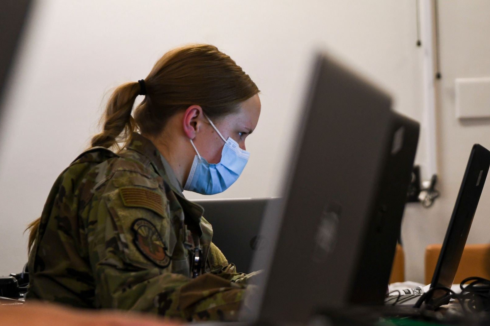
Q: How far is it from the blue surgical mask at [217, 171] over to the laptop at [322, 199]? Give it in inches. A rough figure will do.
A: Approx. 30 in
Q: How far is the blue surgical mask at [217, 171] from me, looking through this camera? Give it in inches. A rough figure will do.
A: Approx. 59 in
